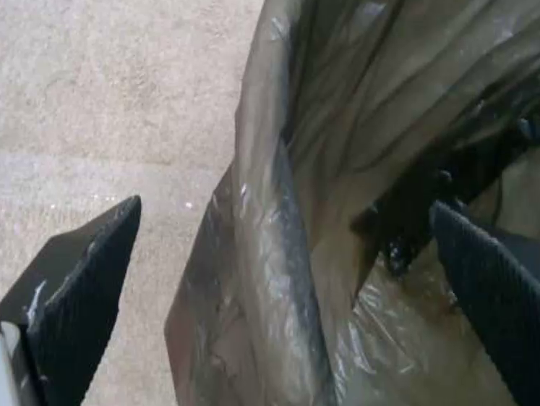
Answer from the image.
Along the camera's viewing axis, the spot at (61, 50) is 372 mm out.
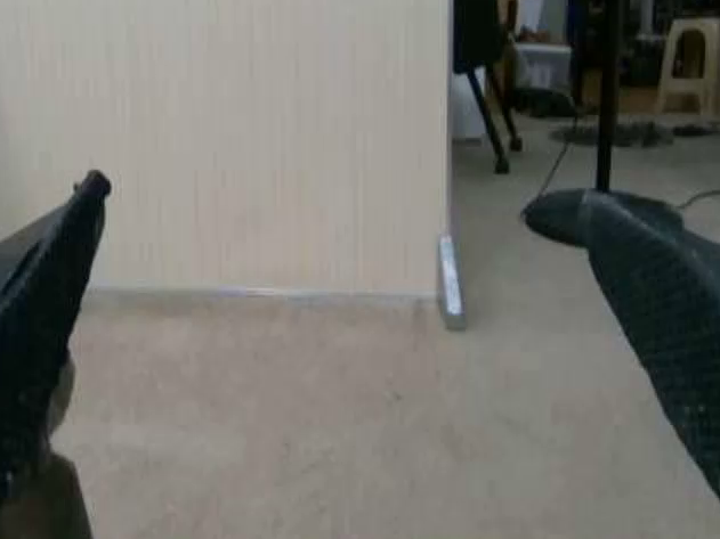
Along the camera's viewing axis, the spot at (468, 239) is 1531 mm out.
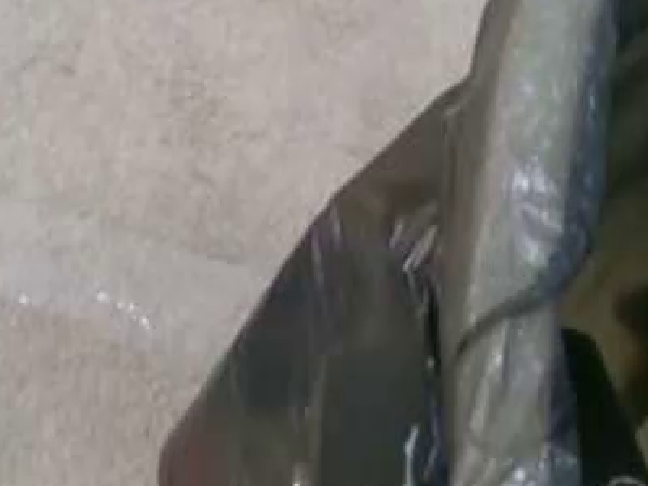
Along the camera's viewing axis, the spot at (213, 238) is 452 mm out.
